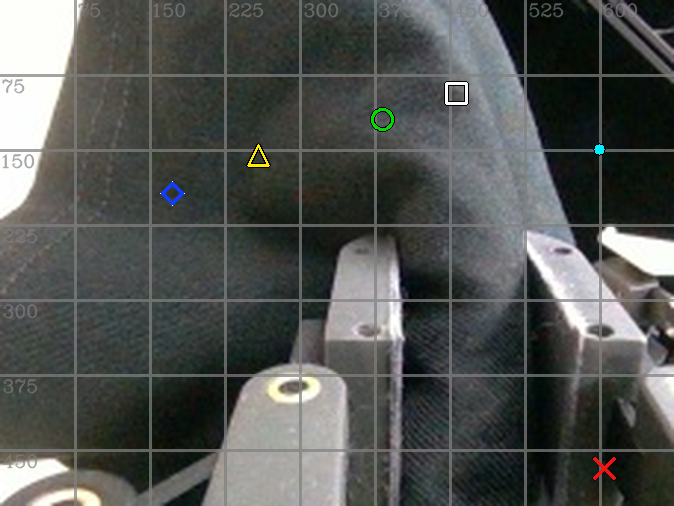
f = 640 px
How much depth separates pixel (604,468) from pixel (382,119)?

by 2.7 cm

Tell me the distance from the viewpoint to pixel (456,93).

Pixel (456,93) sits about 11.0 cm away.

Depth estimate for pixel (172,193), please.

Approximately 13.4 cm.

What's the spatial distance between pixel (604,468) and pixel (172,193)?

About 9.5 cm apart.

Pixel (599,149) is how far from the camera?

110.8 cm, roughly.

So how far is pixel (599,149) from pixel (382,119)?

Around 111.4 cm.

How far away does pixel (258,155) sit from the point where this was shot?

Approximately 12.4 cm.

